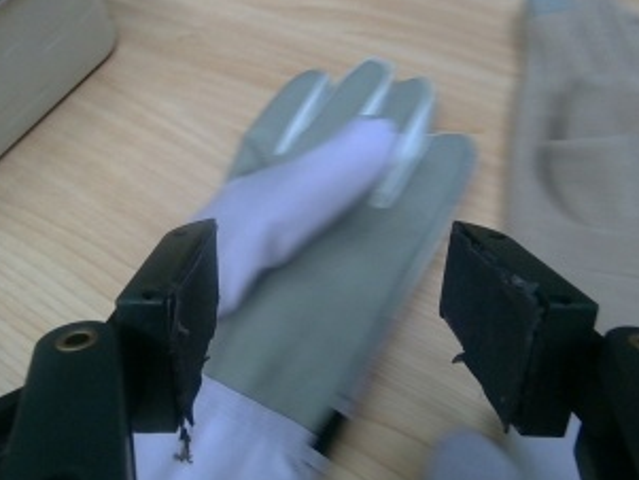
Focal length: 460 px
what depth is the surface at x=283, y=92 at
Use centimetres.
25.2
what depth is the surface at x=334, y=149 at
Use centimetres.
18.9
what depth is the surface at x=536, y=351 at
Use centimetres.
7.2
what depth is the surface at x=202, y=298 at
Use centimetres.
8.5
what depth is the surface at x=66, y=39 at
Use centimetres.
27.0
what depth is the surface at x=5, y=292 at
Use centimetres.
22.5
